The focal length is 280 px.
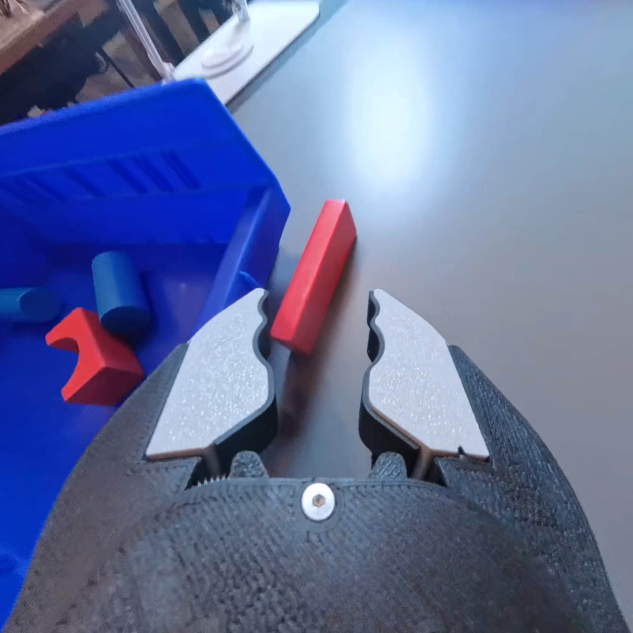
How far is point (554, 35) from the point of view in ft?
0.655

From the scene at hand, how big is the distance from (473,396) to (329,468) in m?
0.090

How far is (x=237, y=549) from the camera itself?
0.045m

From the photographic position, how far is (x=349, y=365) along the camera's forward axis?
155 mm

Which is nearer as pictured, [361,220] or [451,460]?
[451,460]

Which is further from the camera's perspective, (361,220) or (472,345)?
(361,220)

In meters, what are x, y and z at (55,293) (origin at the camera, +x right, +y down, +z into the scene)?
(-0.228, -0.021, 0.248)

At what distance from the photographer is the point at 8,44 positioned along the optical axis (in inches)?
35.85

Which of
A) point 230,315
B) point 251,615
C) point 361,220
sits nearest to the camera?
point 251,615

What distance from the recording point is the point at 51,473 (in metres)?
0.188

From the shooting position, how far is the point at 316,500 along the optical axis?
53 millimetres

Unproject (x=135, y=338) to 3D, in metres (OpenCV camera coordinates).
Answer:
(-0.135, 0.016, 0.213)

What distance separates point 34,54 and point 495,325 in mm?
1734

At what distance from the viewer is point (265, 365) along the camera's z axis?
0.286 ft

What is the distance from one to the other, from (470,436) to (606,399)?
0.097m

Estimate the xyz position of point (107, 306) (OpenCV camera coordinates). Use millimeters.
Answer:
(-140, -8, 189)

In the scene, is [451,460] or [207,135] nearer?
[451,460]

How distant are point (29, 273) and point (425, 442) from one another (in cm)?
38.4

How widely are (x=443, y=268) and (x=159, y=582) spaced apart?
166 mm

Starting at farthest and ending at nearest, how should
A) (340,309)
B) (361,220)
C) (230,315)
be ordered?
(361,220)
(340,309)
(230,315)

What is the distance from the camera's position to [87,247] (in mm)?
284

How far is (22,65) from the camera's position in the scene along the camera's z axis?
1019 millimetres

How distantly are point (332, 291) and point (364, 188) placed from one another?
0.088 metres
